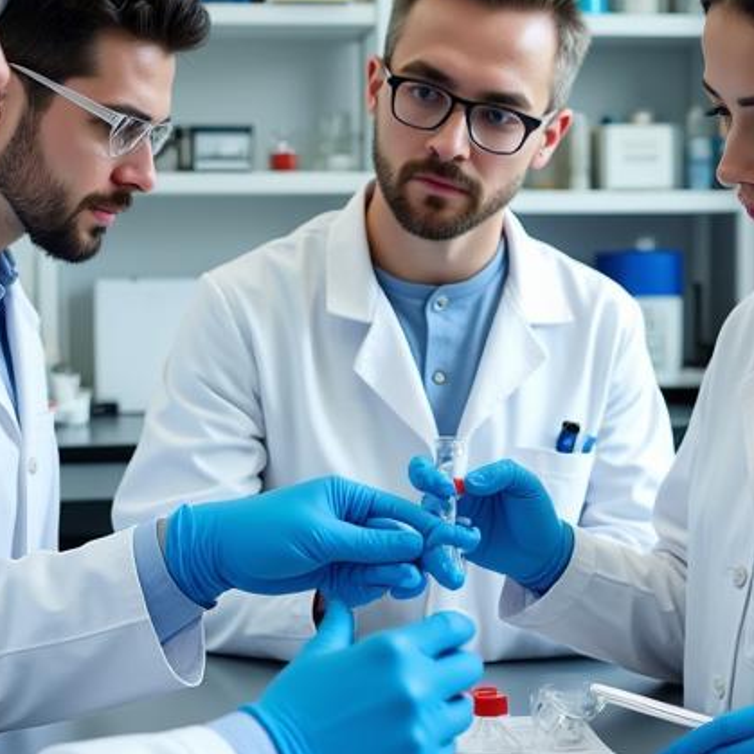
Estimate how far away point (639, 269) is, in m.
3.674
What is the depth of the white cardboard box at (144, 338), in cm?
373.0
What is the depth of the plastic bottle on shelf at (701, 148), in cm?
365.2
